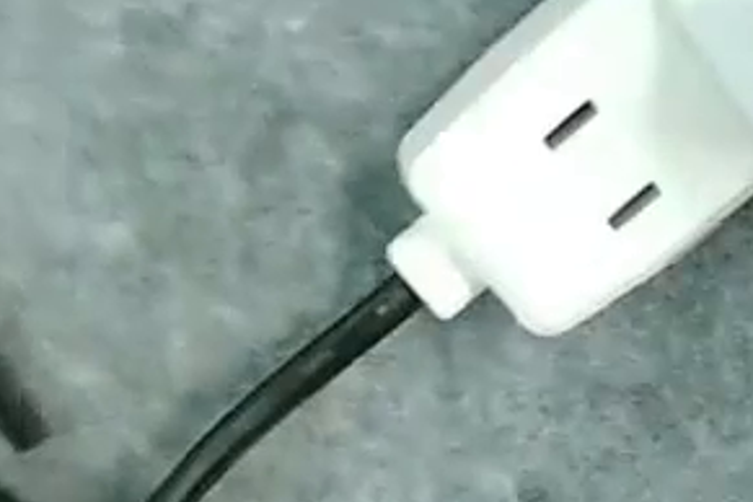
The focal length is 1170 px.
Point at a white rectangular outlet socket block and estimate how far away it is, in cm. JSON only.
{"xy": [591, 148], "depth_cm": 12.7}
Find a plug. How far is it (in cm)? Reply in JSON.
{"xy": [736, 32], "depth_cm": 11.7}
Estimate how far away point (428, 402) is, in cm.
16.5
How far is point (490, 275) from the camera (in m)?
0.14
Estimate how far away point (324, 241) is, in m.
0.15
